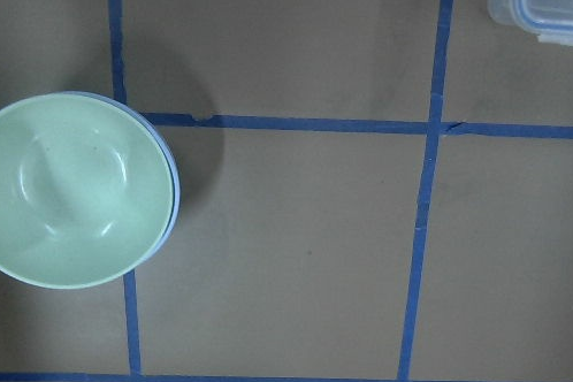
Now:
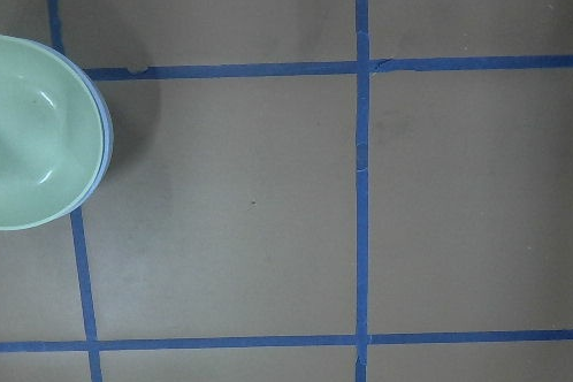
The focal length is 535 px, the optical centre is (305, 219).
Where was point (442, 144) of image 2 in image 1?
[503, 208]
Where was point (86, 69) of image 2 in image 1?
[149, 115]
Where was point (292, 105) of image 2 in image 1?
[358, 161]
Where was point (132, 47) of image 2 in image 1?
[198, 93]
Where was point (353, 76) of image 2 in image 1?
[423, 137]
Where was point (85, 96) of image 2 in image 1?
[152, 148]
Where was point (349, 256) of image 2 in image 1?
[399, 307]
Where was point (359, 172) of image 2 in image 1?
[418, 229]
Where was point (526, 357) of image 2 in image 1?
out of view
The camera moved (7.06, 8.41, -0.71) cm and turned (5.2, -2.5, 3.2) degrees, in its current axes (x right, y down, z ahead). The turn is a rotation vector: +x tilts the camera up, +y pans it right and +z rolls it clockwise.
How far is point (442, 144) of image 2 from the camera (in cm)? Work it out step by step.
In image 1: (503, 208)
Lens distortion: small
Corrected for the turn = (503, 208) rotated by (-5.2, 2.5, -3.2) degrees = (531, 245)
Shift in y = 245 - 144 = 101 px
Pixels from centre = 245 - 219 = 26 px
Depth = (focal length · move down - pixels from centre · move ahead) / shift = (535 · 8.41 - 26 · (-0.71)) / 101 = (4499.35 - (-18.46)) / 101 = 4517.81 / 101 = 44.7 cm
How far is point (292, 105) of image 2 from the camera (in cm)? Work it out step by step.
In image 1: (358, 161)
Lens distortion: small
Corrected for the turn = (358, 161) rotated by (-5.2, 2.5, -3.2) degrees = (379, 206)
Shift in y = 206 - 105 = 101 px
Pixels from centre = 206 - 219 = -13 px
Depth = (focal length · move down - pixels from centre · move ahead) / shift = (535 · 8.41 - (-13) · (-0.71)) / 101 = (4499.35 - 9.23) / 101 = 4490.12 / 101 = 44.5 cm
